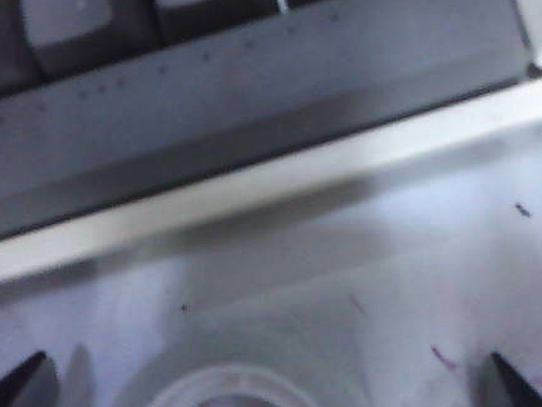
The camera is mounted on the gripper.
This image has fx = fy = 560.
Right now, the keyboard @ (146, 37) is 5.6 cm from the gripper tips.
